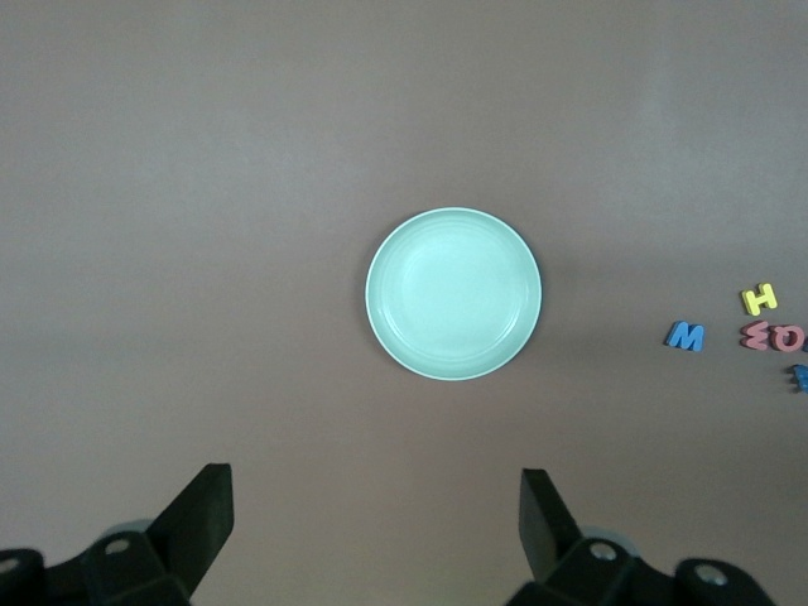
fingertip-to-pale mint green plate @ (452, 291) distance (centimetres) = 43
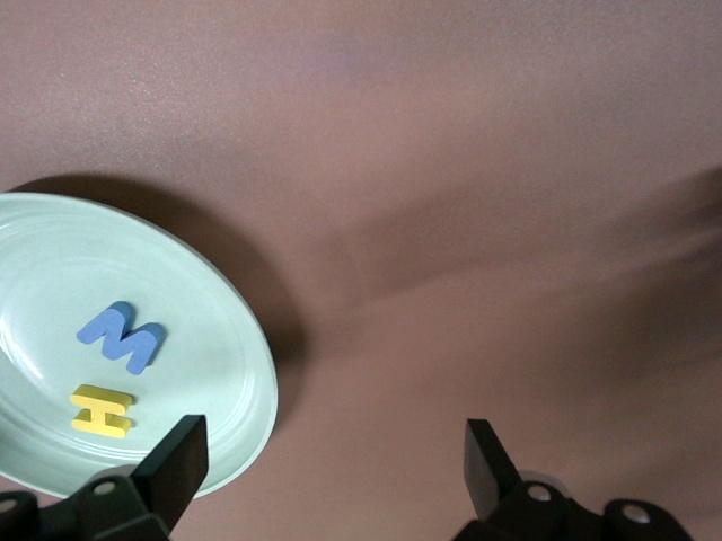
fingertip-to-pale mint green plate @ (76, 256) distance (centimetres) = 16
